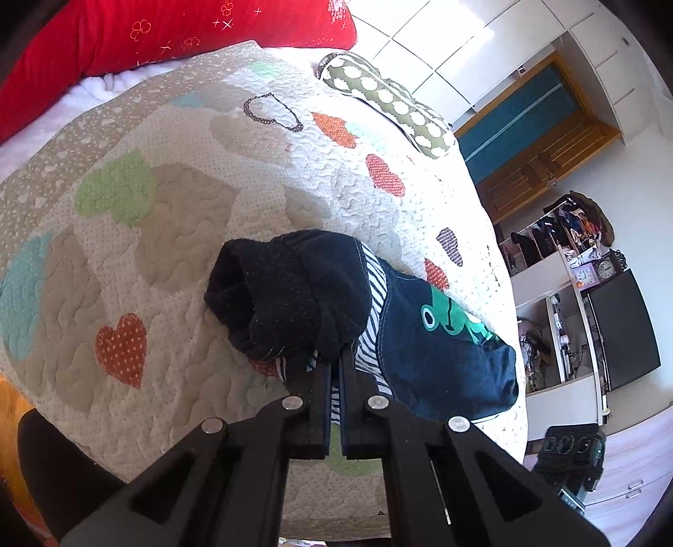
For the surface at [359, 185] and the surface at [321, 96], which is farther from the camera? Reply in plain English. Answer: The surface at [321, 96], it's more distant.
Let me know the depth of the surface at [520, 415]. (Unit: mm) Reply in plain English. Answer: It's about 354 millimetres away.
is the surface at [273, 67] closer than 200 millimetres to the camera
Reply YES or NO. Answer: NO.
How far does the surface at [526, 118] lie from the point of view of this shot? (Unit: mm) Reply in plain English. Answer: The camera is 1933 millimetres from the surface at [526, 118].
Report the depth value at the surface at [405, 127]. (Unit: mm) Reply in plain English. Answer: About 560 millimetres from the camera.
